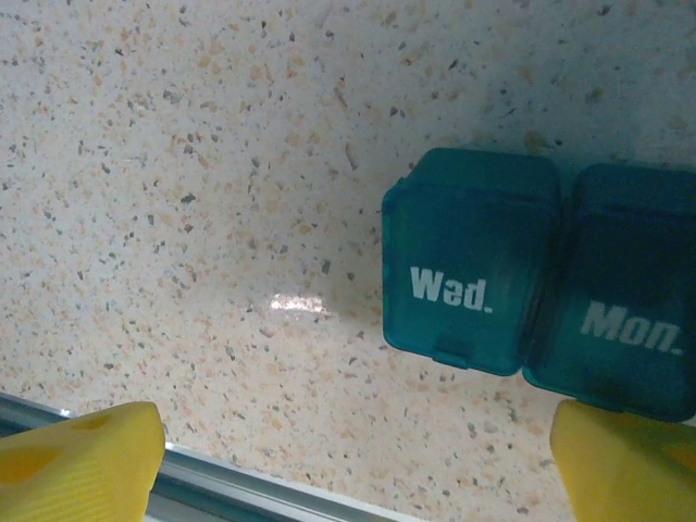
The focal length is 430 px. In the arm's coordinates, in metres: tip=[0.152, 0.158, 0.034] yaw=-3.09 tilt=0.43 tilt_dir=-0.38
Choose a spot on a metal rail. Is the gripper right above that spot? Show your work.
Metal rail: at (250, 484)
Going straight down, the gripper lands at: (391, 369)
Error right in the image ~ -0.053 m
Error up in the image ~ -0.059 m
Image right, in the arm's axes = (cos(yaw), sin(yaw)) = (cos(-3.09), sin(-3.09)) = (-0.999, -0.052)
Image up, in the arm's axes = (-sin(yaw), cos(yaw)) = (0.052, -0.999)
Move = error right * image right + error up * image up = -0.053 * (-0.999, -0.052) + (-0.059) * (0.052, -0.999) = (0.050, 0.062) m
Target = tip + move = (0.152, 0.158) + (0.050, 0.062) = (0.202, 0.220) m
Length of the move = sqrt(0.050**2 + 0.062**2) = 0.080 m
Lined up (within 0.02 m)? 0.080 >= 0.02, so no
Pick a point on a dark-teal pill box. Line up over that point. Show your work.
Dark-teal pill box: at (522, 277)
Going straight down, the gripper lands at: (391, 369)
Error right in the image ~ 0.031 m
Error up in the image ~ 0.035 m
Image right, in the arm's axes = (cos(yaw), sin(yaw)) = (cos(-3.09), sin(-3.09)) = (-0.999, -0.052)
Image up, in the arm's axes = (-sin(yaw), cos(yaw)) = (0.052, -0.999)
Move = error right * image right + error up * image up = 0.031 * (-0.999, -0.052) + 0.035 * (0.052, -0.999) = (-0.029, -0.037) m
Target = tip + move = (0.152, 0.158) + (-0.029, -0.037) = (0.123, 0.121) m
Length of the move = sqrt((-0.029)**2 + (-0.037)**2) = 0.047 m
Lined up already (within 0.02 m)? 0.047 >= 0.02, so no
